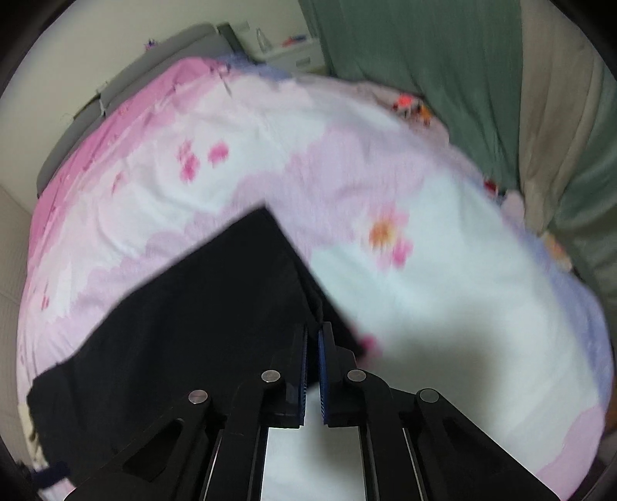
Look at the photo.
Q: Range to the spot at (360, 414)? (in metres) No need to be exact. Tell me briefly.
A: Estimated at 0.07 metres.
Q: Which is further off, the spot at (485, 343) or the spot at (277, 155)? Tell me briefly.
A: The more distant is the spot at (277, 155).
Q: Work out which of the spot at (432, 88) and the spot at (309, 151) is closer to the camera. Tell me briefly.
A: The spot at (309, 151) is nearer the lens.
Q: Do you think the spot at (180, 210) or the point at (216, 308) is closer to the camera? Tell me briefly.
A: It looks like the point at (216, 308) is nearer.
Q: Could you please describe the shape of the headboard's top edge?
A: The top edge of the headboard is gently curved, with rounded ends.
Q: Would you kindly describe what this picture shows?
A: A robot gripper is held over a bed with floral bedding and a piece of black cloth on it, with a grey headboard, a small white cabinet and green and beige curtains in the background.
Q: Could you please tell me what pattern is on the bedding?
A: The bedding has a pattern of pink flowers on a white and pale purple background.
